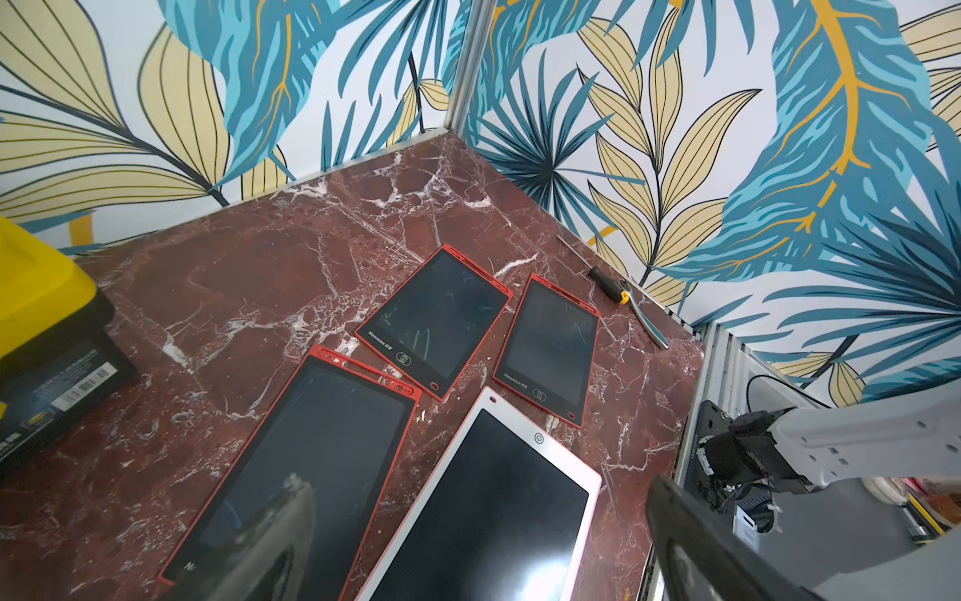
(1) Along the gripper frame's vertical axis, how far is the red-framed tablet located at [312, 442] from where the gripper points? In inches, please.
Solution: down by 7.8 in
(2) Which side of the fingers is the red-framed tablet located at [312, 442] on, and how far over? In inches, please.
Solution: left by 7.0 in
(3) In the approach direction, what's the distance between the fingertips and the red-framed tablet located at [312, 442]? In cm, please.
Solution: approximately 19.0 cm
